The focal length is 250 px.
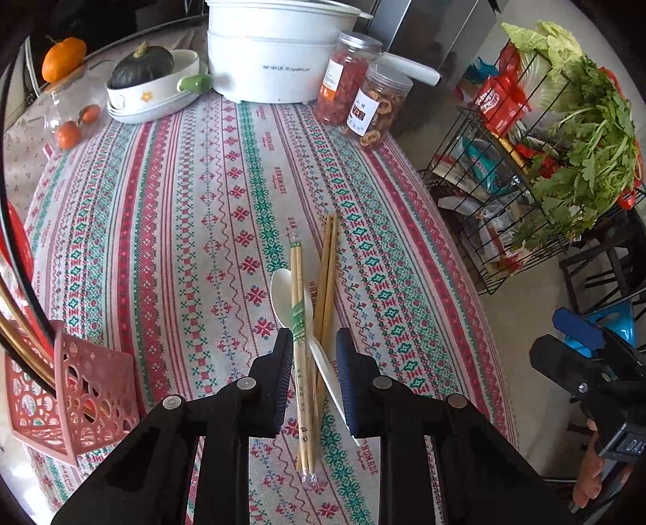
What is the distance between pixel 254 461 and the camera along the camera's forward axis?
0.488ft

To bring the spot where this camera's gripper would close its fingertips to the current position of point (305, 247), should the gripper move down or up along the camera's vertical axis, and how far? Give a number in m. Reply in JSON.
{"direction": "up", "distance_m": 0.059}

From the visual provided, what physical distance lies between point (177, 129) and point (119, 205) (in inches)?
5.52

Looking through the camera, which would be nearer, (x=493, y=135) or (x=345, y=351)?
(x=345, y=351)

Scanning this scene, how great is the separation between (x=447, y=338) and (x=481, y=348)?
5.2 cm

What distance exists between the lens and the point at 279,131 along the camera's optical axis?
29.6 centimetres

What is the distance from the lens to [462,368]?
0.693 ft

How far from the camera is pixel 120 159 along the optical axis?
22.4 centimetres

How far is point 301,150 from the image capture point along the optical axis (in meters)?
0.29

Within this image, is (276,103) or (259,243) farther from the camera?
(276,103)

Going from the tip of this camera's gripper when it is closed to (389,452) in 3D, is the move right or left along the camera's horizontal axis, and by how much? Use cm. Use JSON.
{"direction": "right", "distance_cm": 1.9}

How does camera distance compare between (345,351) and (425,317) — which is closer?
(345,351)

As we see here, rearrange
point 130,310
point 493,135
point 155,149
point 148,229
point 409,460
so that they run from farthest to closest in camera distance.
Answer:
1. point 493,135
2. point 155,149
3. point 148,229
4. point 130,310
5. point 409,460

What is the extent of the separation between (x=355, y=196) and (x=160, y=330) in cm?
24.6

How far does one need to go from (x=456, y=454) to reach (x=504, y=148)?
43.3 cm

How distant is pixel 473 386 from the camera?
203mm

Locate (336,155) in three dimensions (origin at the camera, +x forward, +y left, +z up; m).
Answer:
(0.299, -0.027, 0.154)

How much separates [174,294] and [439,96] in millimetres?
1306

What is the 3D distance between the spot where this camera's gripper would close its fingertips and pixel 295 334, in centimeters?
5.7

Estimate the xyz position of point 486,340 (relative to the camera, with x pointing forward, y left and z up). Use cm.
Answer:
(23.0, -19.7, -7.8)

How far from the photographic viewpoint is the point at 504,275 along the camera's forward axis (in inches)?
14.83

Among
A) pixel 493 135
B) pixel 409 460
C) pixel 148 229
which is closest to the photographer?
pixel 409 460

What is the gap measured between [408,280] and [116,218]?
0.32 metres

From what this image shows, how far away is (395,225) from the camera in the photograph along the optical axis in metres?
0.27

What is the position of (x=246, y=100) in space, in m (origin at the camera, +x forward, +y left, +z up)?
(0.295, 0.103, 0.257)

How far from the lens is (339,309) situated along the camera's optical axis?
218 millimetres

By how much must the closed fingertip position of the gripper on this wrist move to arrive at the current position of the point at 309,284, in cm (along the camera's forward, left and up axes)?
(9.1, 0.5, 2.4)
